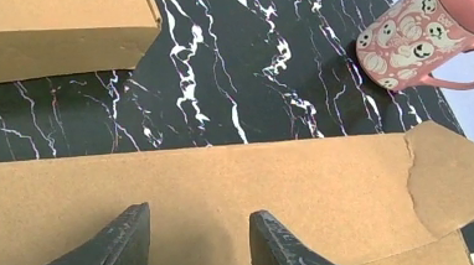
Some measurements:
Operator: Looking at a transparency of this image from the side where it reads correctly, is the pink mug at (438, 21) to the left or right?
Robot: right
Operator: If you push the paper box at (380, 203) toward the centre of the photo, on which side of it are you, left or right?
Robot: right
